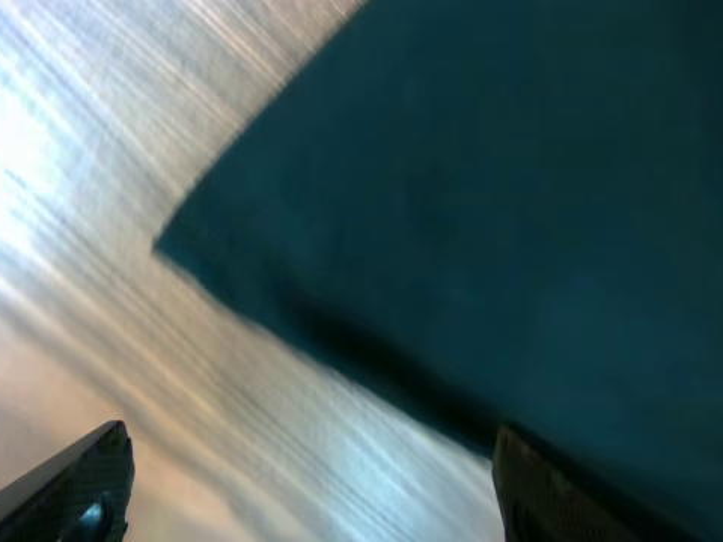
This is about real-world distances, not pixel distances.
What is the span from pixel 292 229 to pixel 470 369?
0.11m

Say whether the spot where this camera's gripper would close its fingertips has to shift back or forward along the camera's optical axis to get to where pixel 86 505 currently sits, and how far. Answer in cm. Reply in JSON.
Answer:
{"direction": "back", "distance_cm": 2.1}

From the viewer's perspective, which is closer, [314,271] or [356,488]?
[314,271]

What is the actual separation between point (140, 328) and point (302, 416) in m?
0.09

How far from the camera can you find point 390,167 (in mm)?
191

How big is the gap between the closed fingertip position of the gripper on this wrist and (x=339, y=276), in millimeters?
117

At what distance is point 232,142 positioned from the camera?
6.98 inches

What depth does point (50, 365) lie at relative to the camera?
0.671ft

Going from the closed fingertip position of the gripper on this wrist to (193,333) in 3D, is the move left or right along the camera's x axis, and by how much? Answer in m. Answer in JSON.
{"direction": "left", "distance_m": 0.064}

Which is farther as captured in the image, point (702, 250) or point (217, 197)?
point (702, 250)

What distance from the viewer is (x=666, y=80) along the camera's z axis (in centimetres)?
19.4

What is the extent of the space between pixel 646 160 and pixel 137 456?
0.27m

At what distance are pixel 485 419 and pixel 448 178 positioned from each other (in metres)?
0.13

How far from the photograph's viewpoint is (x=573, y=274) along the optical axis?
8.88 inches

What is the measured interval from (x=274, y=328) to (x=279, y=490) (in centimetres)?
10.1

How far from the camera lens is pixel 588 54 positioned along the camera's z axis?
0.607 feet

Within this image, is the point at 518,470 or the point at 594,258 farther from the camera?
the point at 594,258

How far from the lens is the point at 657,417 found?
274 millimetres

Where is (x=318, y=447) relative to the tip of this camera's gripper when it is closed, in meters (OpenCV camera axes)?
(-0.012, 0.056, 0.153)

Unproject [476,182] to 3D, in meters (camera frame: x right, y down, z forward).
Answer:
(0.045, -0.035, 0.199)

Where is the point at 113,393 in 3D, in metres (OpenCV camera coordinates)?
(-0.115, 0.057, 0.216)

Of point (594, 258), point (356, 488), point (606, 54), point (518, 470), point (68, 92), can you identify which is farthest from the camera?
point (356, 488)

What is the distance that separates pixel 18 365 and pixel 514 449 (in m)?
0.21

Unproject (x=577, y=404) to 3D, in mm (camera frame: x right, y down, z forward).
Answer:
(110, 68, 261)

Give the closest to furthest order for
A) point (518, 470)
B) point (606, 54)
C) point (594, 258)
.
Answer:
point (518, 470) < point (606, 54) < point (594, 258)

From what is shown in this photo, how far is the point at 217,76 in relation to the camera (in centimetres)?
16.7

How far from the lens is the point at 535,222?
0.21 m
